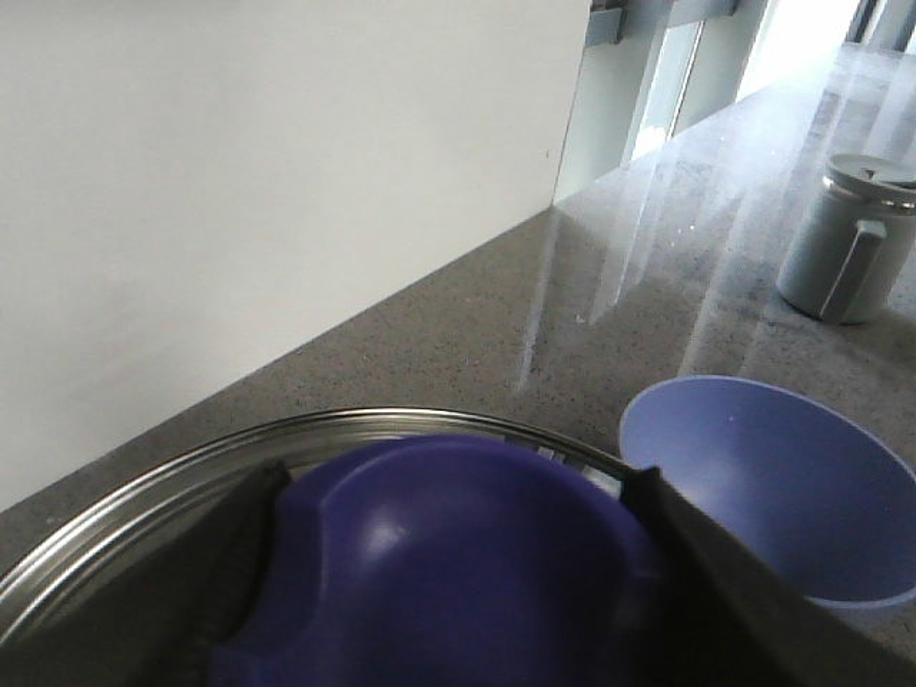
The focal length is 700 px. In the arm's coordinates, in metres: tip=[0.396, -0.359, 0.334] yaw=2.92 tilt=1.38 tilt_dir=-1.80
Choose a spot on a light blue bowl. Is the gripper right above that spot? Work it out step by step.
Light blue bowl: pixel (796, 480)
Where the gripper would land: (456, 515)
Offset right in the image ~ 0.206 m
Offset up in the image ~ 0.207 m
Image right, in the arm's axes = (cos(yaw), sin(yaw)) = (cos(2.92), sin(2.92)) = (-0.976, 0.220)
Image up, in the arm's axes = (-sin(yaw), cos(yaw)) = (-0.220, -0.976)
Move = offset right * image right + offset up * image up = 0.206 * (-0.976, 0.220) + 0.207 * (-0.220, -0.976) = (-0.247, -0.157) m
Target = tip + move = (0.396, -0.359) + (-0.247, -0.157) = (0.149, -0.516) m
Distance to move = sqrt((-0.247)**2 + (-0.157)**2) = 0.293 m
Lined up (within 0.02 m)? 0.293 >= 0.02, so no
